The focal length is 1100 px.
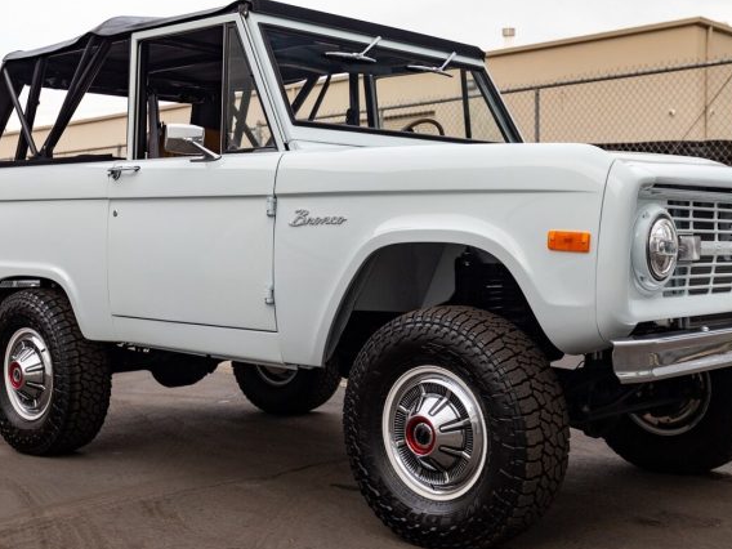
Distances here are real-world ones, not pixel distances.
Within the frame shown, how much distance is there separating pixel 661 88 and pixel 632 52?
2.38 feet

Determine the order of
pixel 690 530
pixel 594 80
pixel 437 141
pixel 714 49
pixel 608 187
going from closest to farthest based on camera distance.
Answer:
1. pixel 608 187
2. pixel 690 530
3. pixel 437 141
4. pixel 594 80
5. pixel 714 49

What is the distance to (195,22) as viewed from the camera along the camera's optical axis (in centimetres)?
529

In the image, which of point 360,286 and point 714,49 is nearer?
point 360,286

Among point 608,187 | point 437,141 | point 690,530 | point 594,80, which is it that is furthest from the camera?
point 594,80

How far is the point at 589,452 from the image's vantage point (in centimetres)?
587

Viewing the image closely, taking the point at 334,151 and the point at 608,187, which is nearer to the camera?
the point at 608,187

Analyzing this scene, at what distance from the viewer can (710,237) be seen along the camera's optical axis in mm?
4187

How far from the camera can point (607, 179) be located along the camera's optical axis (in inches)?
146

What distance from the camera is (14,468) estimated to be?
18.2ft

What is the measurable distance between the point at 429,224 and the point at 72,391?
2415 mm

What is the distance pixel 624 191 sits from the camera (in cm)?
368

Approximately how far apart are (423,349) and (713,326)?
117 centimetres

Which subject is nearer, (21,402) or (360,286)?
(360,286)

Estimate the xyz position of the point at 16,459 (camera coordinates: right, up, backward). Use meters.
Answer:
(-1.84, -0.97, -5.78)

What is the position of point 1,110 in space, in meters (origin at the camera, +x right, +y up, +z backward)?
(-2.14, 0.97, -6.49)

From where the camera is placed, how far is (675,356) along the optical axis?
382 centimetres

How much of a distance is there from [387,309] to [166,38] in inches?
73.3

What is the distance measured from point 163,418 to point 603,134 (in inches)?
407

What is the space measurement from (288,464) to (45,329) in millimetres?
1443

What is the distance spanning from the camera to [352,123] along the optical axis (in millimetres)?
5402

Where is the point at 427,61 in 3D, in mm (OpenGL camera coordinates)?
(322, 1121, -5773)

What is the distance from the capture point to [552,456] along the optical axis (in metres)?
3.83
